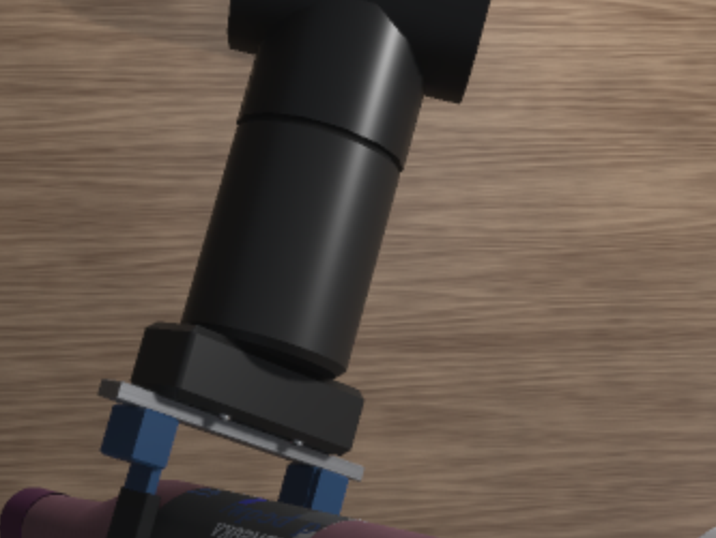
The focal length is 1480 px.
<question>How far does the camera sit from the point at 388,153?</question>
<answer>52.2 cm</answer>
<question>Not the pixel distance, the real one: how far is the point at 332,246 from the point at 345,280?</question>
<answer>1.3 cm</answer>
<question>Report the depth value at the point at 7,125.</question>
<answer>92.7 cm</answer>
<question>camera to the point at 332,246 distance pls</question>
<answer>50.2 cm</answer>
<question>Estimate the distance between the camera and the point at 192,323.</question>
<answer>50.4 cm</answer>
